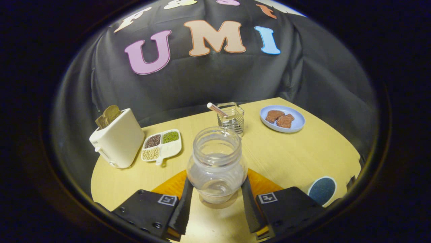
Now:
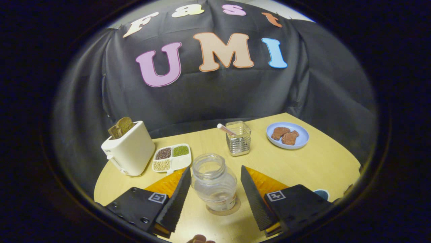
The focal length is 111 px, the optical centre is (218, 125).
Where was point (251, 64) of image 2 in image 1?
[243, 49]
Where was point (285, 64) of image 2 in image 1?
[278, 51]
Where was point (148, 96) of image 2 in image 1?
[137, 85]
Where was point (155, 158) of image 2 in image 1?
[144, 146]
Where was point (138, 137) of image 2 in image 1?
[126, 125]
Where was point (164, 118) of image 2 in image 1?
[153, 105]
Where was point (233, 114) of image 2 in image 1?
[224, 98]
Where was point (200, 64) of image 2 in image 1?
[190, 49]
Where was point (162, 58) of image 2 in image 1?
[151, 46]
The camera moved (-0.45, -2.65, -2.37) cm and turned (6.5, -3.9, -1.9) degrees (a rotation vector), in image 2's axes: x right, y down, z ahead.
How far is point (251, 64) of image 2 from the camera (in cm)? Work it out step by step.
Same point in image 1: (243, 49)
Lens distortion: too large to triangulate
Depth ≈ 57.1 cm
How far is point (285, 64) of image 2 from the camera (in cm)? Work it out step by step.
Same point in image 1: (278, 51)
Lens distortion: too large to triangulate
Depth ≈ 61.3 cm
